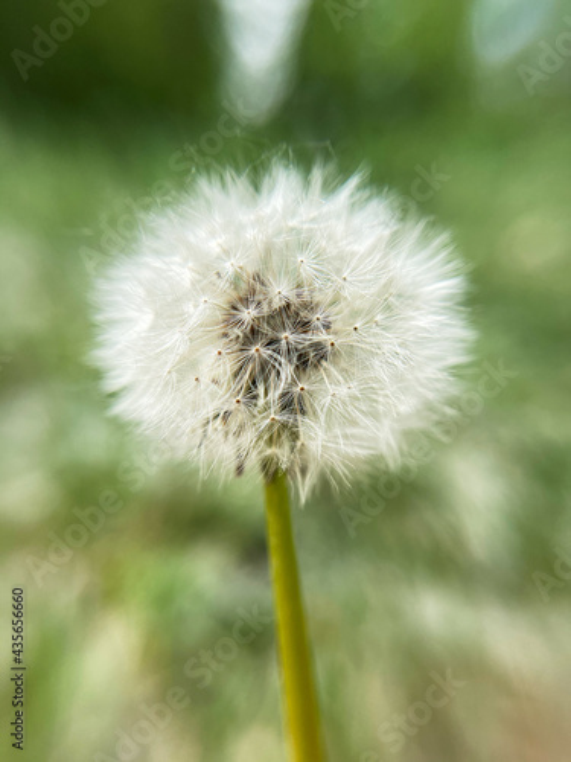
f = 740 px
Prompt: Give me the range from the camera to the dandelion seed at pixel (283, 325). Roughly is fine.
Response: Approximately 8 centimetres.

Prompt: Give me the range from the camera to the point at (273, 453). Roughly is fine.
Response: Approximately 8 centimetres.

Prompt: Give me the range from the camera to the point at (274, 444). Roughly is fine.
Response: Approximately 8 centimetres.

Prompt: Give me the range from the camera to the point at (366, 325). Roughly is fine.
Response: Approximately 9 centimetres.

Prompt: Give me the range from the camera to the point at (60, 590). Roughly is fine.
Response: Approximately 12 centimetres.

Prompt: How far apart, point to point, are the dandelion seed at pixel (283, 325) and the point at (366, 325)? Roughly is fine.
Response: Approximately 1 centimetre.

